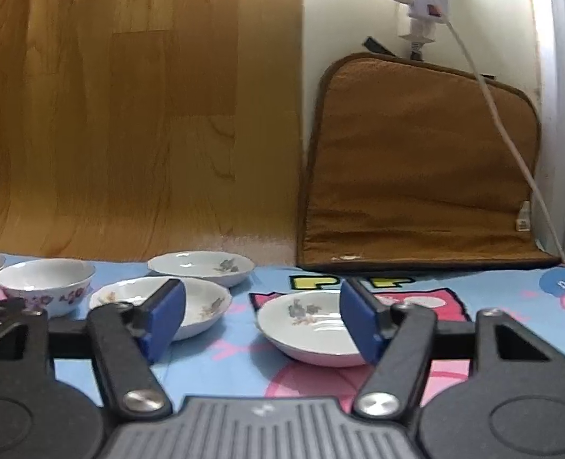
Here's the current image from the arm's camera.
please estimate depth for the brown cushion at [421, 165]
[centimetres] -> 52.1 centimetres
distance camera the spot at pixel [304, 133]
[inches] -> 20.6 inches
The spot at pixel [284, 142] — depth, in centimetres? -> 52.5 centimetres
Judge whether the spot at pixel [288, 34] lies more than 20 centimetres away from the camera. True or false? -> true
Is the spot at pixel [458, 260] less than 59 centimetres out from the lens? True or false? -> true
